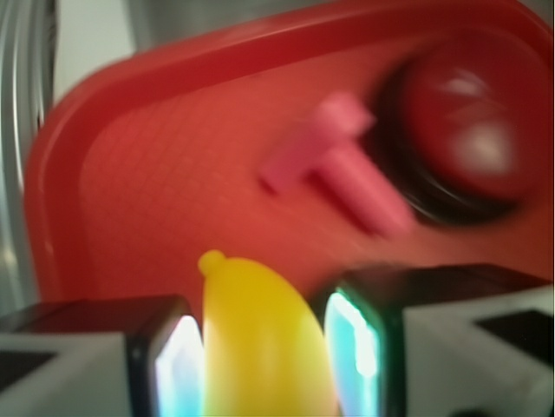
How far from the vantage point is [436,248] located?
12.1cm

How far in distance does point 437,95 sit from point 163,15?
0.15 metres

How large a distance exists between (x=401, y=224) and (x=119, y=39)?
0.17 metres

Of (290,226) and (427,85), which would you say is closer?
(427,85)

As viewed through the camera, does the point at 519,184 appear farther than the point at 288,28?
No

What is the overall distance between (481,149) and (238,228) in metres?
0.10

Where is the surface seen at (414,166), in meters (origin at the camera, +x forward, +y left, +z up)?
(0.101, -0.054, 0.017)

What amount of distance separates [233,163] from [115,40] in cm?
10.1

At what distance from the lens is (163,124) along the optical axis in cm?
13.3

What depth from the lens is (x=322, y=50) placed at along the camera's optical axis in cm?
13.3

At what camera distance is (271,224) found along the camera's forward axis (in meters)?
0.12

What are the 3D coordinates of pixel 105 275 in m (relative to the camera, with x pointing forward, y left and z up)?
(0.124, 0.070, -0.028)

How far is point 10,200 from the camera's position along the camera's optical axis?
0.405ft

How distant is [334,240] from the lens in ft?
0.40

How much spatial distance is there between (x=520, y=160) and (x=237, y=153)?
0.11 metres

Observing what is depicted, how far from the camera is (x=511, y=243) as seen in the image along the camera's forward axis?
0.392ft

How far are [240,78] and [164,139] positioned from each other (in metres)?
0.05

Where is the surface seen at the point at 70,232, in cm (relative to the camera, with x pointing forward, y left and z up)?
(12.3, 8.6, -0.9)

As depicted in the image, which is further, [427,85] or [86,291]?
[86,291]

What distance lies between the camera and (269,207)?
4.93 inches

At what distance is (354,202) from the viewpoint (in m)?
0.11
